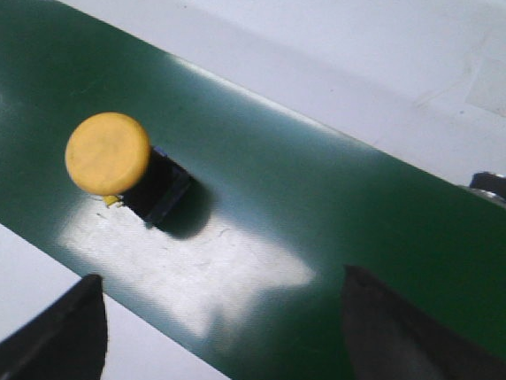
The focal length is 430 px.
The physical width of the yellow button comes out to 3.6 cm.
The camera depth at the yellow button is 18.2 cm.
